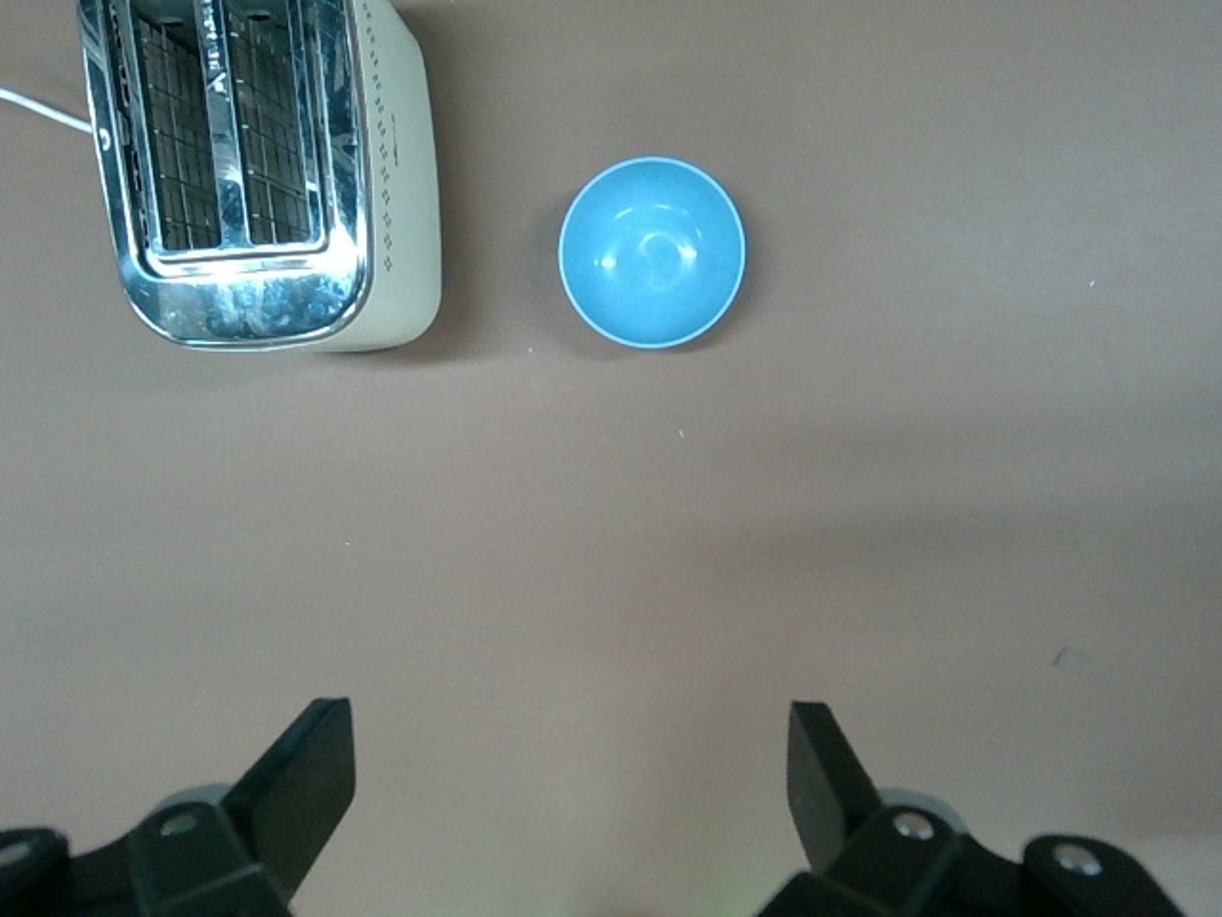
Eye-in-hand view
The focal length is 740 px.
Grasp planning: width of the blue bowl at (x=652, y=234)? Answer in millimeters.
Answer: 137 millimeters
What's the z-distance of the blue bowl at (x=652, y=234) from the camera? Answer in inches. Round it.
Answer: 22 inches
